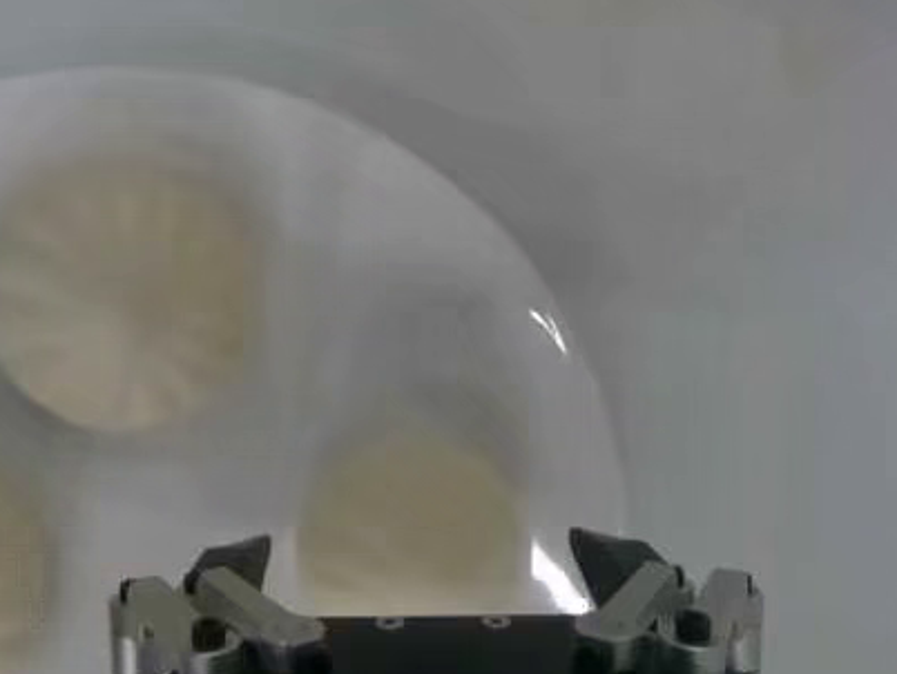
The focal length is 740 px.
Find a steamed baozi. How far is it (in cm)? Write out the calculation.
Pixel: (128, 291)
Edges: (103, 157), (134, 432)
Span in pixels = √((134 − 103)² + (432 − 157)²) = 277 px
Actual span ≈ 8.4 cm
Depth = focal length × actual span ÷ span in pixels = 740 × 8.4 ÷ 277 = 22.4 cm
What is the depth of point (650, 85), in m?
0.299
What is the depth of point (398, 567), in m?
0.261
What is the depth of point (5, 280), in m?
0.216
